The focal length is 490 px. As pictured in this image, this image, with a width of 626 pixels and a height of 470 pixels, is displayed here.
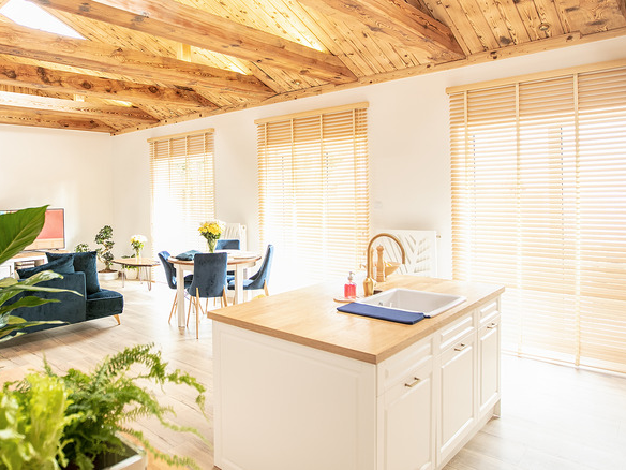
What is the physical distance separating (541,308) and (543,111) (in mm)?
1637

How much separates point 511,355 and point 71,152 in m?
7.45

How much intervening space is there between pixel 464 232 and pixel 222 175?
11.5 ft

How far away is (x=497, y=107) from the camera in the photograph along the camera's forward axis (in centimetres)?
436

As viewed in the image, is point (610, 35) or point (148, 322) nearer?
point (610, 35)

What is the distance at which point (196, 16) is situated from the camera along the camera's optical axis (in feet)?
12.5

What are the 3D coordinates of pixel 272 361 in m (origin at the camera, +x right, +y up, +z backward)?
(-0.18, -0.55, -2.11)

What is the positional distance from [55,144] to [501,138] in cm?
705

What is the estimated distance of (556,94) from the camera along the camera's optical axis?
161 inches

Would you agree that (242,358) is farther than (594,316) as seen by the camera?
No

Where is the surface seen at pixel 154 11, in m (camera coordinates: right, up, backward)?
(-1.17, 1.65, -3.51)

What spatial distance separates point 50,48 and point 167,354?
113 inches

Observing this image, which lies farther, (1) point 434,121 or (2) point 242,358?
(1) point 434,121

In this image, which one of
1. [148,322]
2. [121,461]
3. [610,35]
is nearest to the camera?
[121,461]

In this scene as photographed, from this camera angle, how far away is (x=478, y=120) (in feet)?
14.6

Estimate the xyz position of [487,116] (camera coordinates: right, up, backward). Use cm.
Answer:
(152, 104, -441)

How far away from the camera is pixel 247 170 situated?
6.41 metres

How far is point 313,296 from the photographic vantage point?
2.78 metres

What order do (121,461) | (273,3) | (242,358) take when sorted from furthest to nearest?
(273,3) > (242,358) > (121,461)

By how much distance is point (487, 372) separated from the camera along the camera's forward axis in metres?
2.88

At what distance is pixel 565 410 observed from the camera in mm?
3286

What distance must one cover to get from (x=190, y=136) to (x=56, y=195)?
281 centimetres

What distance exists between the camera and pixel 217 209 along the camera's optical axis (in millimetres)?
6843
